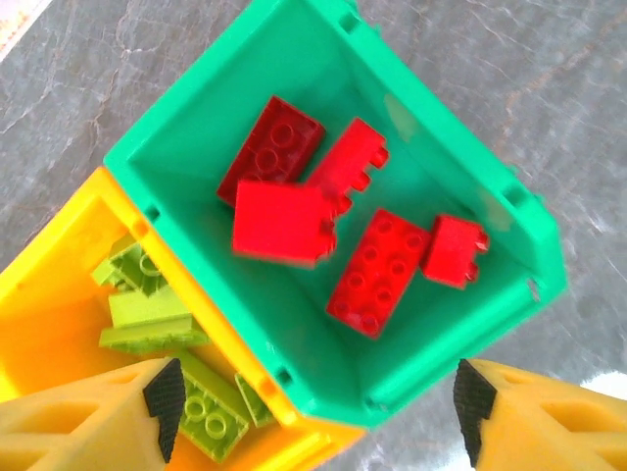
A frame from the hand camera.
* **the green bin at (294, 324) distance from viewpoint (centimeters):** 18
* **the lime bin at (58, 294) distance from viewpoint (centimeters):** 22
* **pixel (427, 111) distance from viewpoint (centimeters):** 14
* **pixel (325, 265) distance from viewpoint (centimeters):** 23
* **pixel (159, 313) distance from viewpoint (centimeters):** 22
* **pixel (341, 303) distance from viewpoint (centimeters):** 21
